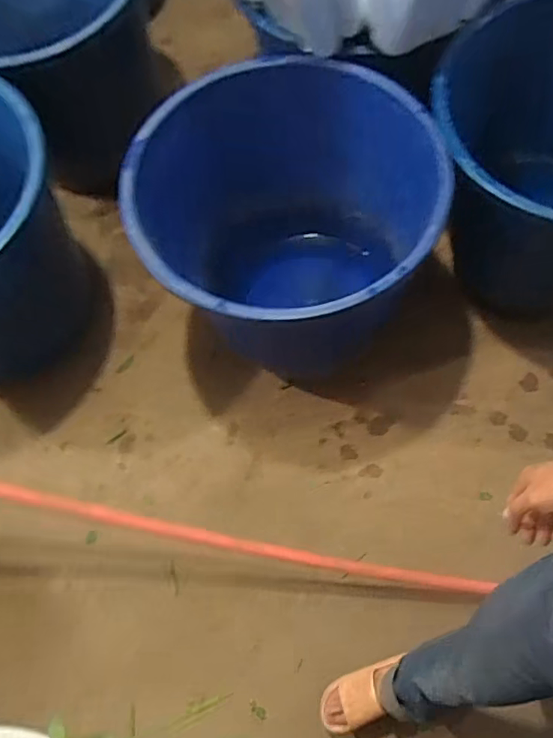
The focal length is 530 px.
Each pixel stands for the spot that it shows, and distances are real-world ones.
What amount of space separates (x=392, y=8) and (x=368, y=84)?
0.127 m

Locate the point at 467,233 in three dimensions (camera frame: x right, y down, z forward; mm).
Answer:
(490, -316, 1381)

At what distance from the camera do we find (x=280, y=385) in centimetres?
145.7

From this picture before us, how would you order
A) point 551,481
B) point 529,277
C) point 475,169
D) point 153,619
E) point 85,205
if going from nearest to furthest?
point 551,481, point 475,169, point 153,619, point 529,277, point 85,205

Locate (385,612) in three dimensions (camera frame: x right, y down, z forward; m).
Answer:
(0.260, 0.584, 1.141)

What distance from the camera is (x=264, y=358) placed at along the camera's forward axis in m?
1.430

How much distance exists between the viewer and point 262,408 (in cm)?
144.5

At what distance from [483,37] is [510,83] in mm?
123

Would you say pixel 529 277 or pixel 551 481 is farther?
pixel 529 277

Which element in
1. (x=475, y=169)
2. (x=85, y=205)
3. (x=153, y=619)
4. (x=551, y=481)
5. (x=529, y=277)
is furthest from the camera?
(x=85, y=205)

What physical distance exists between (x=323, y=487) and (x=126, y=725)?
74.3cm

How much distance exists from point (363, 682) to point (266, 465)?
1.904ft

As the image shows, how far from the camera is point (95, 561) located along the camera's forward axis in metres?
1.339

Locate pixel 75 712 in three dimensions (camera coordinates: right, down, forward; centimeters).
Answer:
(-48.5, 83.6, 120.8)

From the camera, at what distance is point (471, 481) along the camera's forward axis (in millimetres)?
1270

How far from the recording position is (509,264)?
55.55 inches

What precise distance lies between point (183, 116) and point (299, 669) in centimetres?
126.5

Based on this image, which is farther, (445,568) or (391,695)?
(445,568)

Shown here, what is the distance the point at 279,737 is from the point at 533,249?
135.4 centimetres

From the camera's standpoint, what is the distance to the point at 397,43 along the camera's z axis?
4.192 feet

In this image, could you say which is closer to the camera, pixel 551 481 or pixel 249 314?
pixel 551 481

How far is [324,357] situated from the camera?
1.456m

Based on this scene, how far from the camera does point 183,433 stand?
142.4cm
